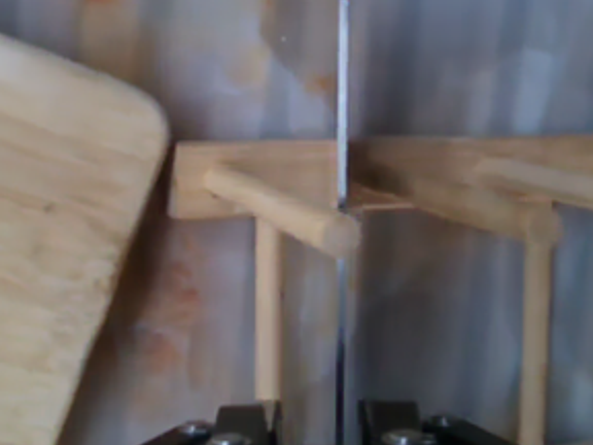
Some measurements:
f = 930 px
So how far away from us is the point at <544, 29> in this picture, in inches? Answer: Roughly 12 in from the viewpoint.
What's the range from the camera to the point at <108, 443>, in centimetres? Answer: The camera is 28 cm from the point at <108, 443>.
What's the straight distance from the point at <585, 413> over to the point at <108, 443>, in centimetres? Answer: Estimated: 17 cm.
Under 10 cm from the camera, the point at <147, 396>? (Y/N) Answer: N
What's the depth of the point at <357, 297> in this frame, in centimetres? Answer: Depth: 30 cm.
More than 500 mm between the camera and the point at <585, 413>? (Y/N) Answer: N
